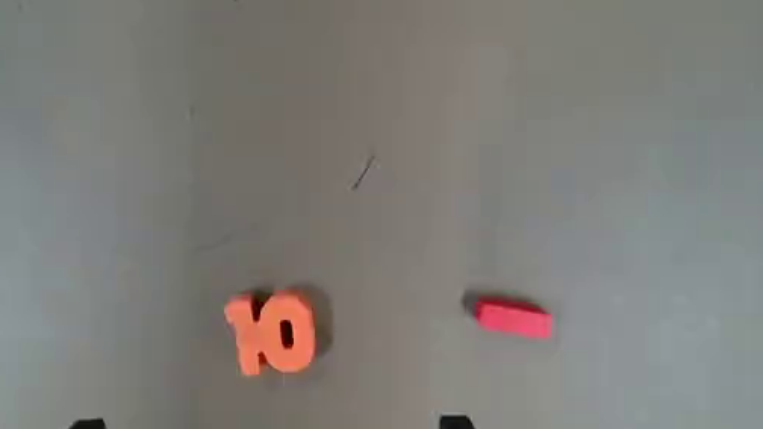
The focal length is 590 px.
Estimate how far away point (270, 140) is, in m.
0.272
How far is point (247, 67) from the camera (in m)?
0.268
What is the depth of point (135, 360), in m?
0.293
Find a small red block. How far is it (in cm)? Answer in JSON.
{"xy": [498, 314], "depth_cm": 26.3}
